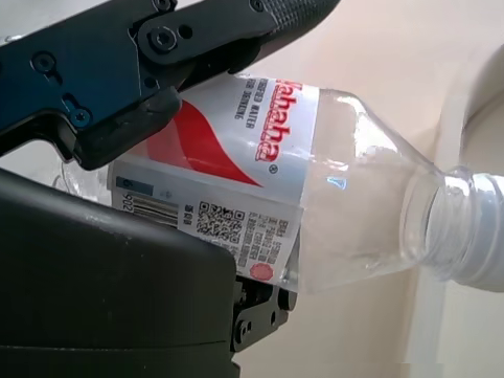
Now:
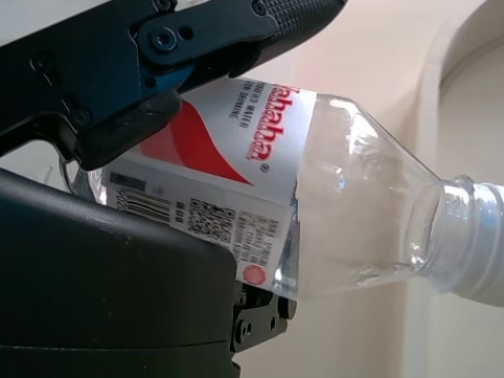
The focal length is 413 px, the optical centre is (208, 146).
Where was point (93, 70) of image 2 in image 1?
moved
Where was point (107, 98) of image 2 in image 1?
moved
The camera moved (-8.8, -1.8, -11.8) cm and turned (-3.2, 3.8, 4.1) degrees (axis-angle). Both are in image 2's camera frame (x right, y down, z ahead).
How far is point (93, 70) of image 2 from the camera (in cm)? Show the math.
Same point in image 1: it moved, so can't triangulate
Depth by eye ≈ 7.8 cm
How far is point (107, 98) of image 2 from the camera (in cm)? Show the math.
Same point in image 1: it moved, so can't triangulate
Depth by eye ≈ 7.8 cm
